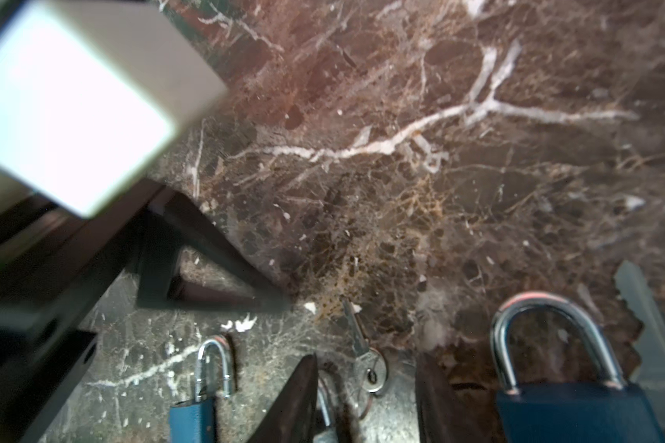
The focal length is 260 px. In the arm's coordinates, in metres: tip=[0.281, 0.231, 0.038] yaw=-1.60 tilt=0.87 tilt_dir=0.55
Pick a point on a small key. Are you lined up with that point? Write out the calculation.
Small key: at (662, 366)
Spot straight below the gripper: (392, 352)
Gap right in the image ≈ 0.084 m
Gap up in the image ≈ 0.006 m, ignoring height (the point only appears below the landing spot because of the viewpoint)
Image right, in the arm's axes = (cos(yaw), sin(yaw)) = (cos(-1.60), sin(-1.60)) = (-0.029, -1.000)
Image up, in the arm's axes = (-sin(yaw), cos(yaw)) = (1.000, -0.029)
Move = gap right × image right + gap up × image up = 0.084 × (-0.029, -1.000) + 0.006 × (1.000, -0.029) = (0.004, -0.084) m
Goal = tip + move = (0.281, 0.231) + (0.004, -0.084) = (0.285, 0.147) m
Length of the move = √(0.004² + (-0.084)²) = 0.084 m
Lined up (within 0.02 m)? 0.084 ≥ 0.02, so no
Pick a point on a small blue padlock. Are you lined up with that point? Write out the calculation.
Small blue padlock: at (549, 413)
Spot straight below the gripper: (392, 352)
Gap right in the image ≈ 0.055 m
Gap up in the image ≈ -0.006 m
Image right, in the arm's axes = (cos(yaw), sin(yaw)) = (cos(-1.60), sin(-1.60)) = (-0.029, -1.000)
Image up, in the arm's axes = (-sin(yaw), cos(yaw)) = (1.000, -0.029)
Move = gap right × image right + gap up × image up = 0.055 × (-0.029, -1.000) + (-0.006) × (1.000, -0.029) = (-0.008, -0.055) m
Goal = tip + move = (0.281, 0.231) + (-0.008, -0.055) = (0.273, 0.176) m
Length of the move = √((-0.008)² + (-0.055)²) = 0.056 m
Lined up (within 0.02 m)? 0.056 ≥ 0.02, so no
